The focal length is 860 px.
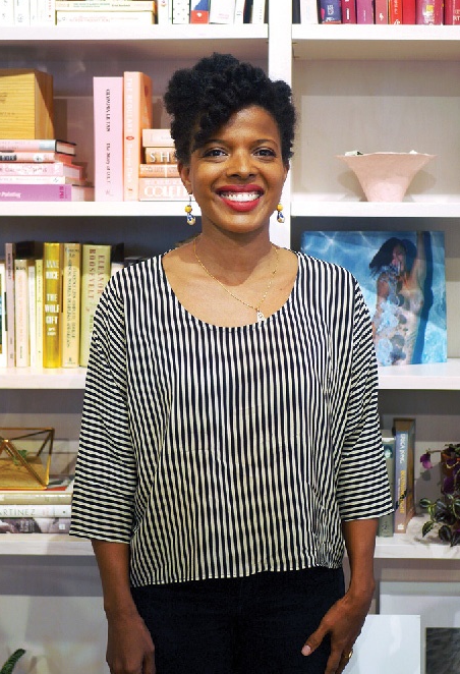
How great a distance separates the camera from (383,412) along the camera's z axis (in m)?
2.11

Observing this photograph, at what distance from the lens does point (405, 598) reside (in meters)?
2.13

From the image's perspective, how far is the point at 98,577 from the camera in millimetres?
2189

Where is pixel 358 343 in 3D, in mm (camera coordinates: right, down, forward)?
(201, 10, 1345)

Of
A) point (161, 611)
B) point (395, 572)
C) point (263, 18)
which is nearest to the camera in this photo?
point (161, 611)

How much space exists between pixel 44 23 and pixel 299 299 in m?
0.91

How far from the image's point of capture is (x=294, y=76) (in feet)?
6.64

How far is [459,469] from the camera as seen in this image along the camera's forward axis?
1.90m

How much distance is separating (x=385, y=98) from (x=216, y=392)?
42.4 inches

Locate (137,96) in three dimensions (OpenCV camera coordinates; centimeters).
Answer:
(-19, -50, 180)

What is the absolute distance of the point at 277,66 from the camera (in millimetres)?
1757

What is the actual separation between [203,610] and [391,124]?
1.26 metres

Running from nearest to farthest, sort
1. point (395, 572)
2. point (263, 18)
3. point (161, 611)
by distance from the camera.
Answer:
point (161, 611)
point (263, 18)
point (395, 572)

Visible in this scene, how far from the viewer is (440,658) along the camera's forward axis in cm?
212

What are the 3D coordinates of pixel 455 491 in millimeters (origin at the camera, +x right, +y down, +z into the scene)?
(495, 339, 1894)

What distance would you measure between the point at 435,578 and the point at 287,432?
1085mm

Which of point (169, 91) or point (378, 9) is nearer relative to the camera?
point (169, 91)

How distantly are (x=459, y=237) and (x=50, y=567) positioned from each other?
1307 mm

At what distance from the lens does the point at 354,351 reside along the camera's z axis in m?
1.34

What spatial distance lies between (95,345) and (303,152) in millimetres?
938

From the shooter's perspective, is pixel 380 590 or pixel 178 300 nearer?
pixel 178 300

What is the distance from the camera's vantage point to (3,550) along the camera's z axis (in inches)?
73.5
